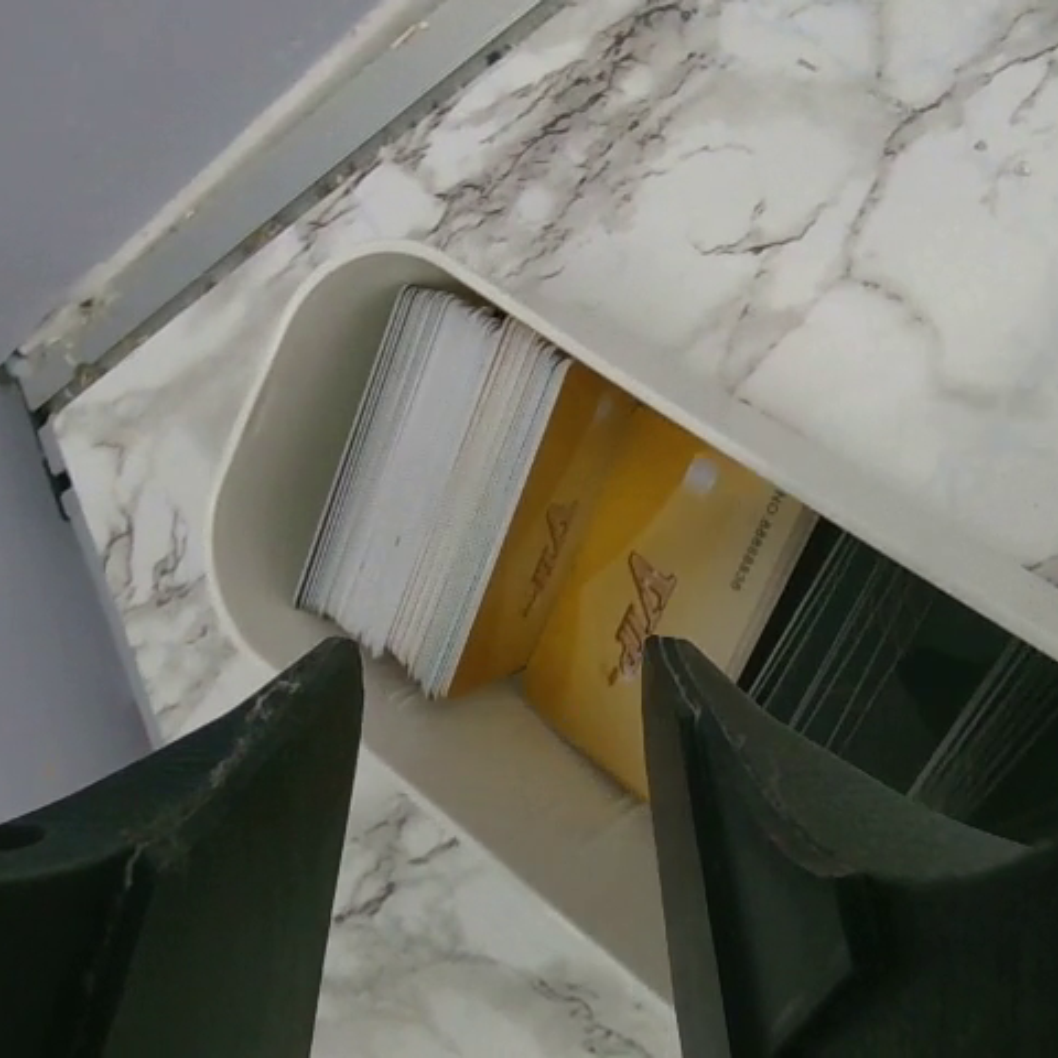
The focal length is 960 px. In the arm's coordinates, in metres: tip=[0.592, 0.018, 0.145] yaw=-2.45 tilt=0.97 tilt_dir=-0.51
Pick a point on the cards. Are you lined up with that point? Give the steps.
Cards: at (638, 585)
Going straight down, the gripper lands at: (693, 621)
Error right in the picture ~ -0.014 m
Error up in the picture ~ 0.008 m
Picture right, in the arm's axes = (cos(yaw), sin(yaw)) = (cos(-2.45), sin(-2.45)) = (-0.770, -0.638)
Picture up, in the arm's axes = (-sin(yaw), cos(yaw)) = (0.638, -0.770)
Move = error right * picture right + error up * picture up = -0.014 * (-0.770, -0.638) + 0.008 * (0.638, -0.770) = (0.016, 0.003) m
Target = tip + move = (0.592, 0.018) + (0.016, 0.003) = (0.608, 0.021) m
Distance to move = sqrt(0.016**2 + 0.003**2) = 0.016 m
Lined up (within 0.02 m)? 0.016 < 0.02, so yes
